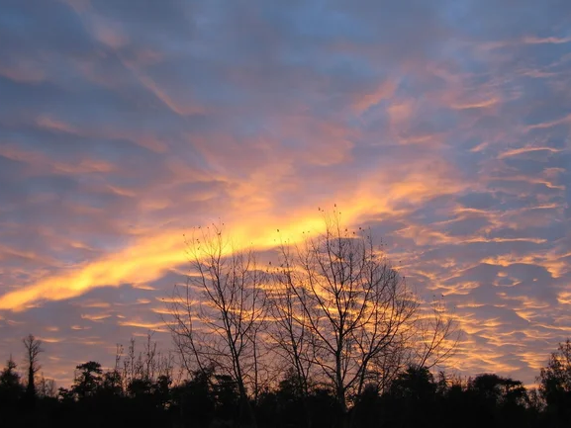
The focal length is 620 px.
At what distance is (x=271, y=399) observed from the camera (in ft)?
110

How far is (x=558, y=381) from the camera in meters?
58.7

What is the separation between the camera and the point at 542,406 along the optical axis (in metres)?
57.8

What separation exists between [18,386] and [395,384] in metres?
42.2

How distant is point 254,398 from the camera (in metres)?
22.2

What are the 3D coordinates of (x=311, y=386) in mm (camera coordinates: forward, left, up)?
(21019, -877, -5910)

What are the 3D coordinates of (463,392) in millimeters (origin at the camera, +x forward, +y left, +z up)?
(46446, -13396, -13488)

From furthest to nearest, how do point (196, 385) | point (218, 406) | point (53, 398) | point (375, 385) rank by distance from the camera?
1. point (53, 398)
2. point (218, 406)
3. point (196, 385)
4. point (375, 385)

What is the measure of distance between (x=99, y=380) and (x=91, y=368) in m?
1.42

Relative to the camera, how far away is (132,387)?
4949 cm

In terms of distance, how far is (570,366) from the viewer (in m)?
59.6

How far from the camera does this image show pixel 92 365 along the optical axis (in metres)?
59.0

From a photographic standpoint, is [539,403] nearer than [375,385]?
No

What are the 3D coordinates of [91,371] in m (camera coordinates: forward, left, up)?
(58.89, 18.56, -15.08)

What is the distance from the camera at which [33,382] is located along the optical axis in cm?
6307

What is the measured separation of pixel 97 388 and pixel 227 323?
34.1 meters

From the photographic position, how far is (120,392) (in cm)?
4889

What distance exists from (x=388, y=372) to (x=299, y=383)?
4153 millimetres

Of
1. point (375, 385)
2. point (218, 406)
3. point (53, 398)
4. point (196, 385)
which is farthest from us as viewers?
point (53, 398)

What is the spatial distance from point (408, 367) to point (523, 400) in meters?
42.6

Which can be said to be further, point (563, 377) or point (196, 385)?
point (563, 377)

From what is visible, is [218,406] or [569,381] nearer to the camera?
[218,406]

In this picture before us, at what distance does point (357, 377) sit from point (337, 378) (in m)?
0.88
